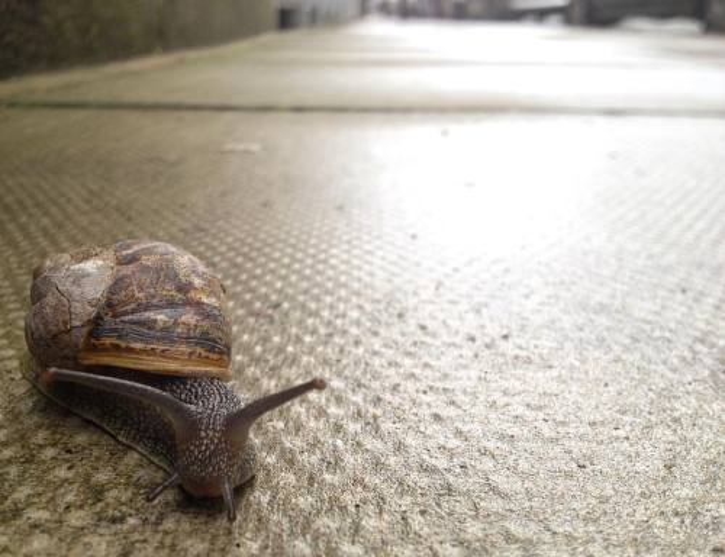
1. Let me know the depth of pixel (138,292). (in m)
0.150 metres.
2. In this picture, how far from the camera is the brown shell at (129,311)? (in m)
0.149 metres.
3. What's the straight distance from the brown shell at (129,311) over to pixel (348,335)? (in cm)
4.1 centimetres.
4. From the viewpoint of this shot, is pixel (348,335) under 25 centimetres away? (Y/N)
Y.
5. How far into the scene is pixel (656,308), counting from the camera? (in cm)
18.5 centimetres.
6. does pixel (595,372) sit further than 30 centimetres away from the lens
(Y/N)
N.
